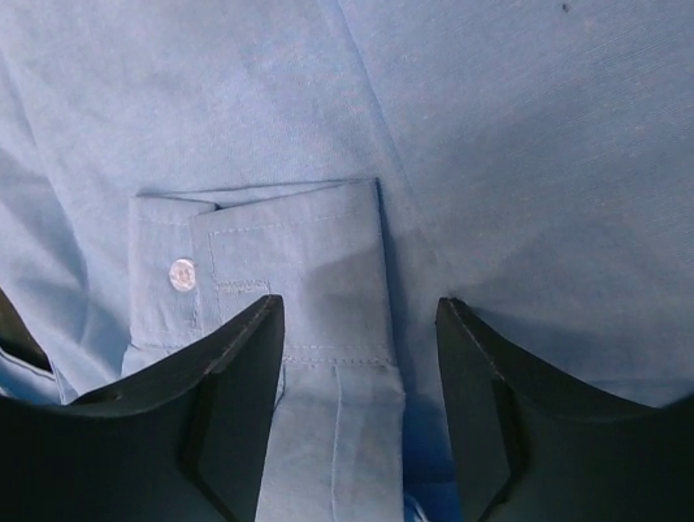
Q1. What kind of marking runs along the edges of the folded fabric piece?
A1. Lines of stitching

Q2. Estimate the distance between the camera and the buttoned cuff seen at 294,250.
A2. around 16.2 cm

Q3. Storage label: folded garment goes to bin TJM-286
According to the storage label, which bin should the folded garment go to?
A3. TJM-286

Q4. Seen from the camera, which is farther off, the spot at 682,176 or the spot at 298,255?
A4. the spot at 298,255

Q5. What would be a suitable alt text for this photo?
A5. A robot gripper's dark fingers hover over a light blue garment with a buttoned cuff.

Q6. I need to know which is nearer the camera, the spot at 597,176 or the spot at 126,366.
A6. the spot at 597,176

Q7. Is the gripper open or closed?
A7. The gripper is open, with a gap between its two fingers.

